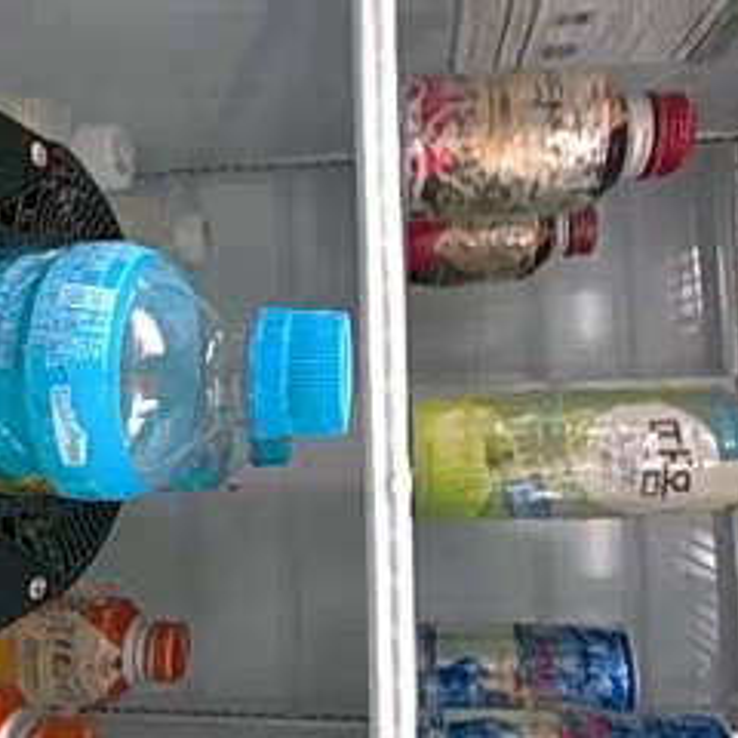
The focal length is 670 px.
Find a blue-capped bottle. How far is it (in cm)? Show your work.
Location: (38, 370)
Endpoints: (69, 250), (69, 496)
Apparent span = 496 − 250 = 246 px
Actual span ≈ 5.4 cm
Distance from the camera = focal length × actual span ÷ apparent span = 670 × 5.4 ÷ 246 = 14.7 cm
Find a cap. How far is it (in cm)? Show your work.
Location: (299, 355)
Endpoints: (301, 312), (301, 435)
Apparent span = 435 − 312 = 123 px
Actual span ≈ 3.0 cm
Distance from the camera = focal length × actual span ÷ apparent span = 670 × 3.0 ÷ 123 = 16.3 cm
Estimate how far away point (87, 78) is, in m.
0.418
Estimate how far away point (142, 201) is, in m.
0.448
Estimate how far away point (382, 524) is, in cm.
23.3
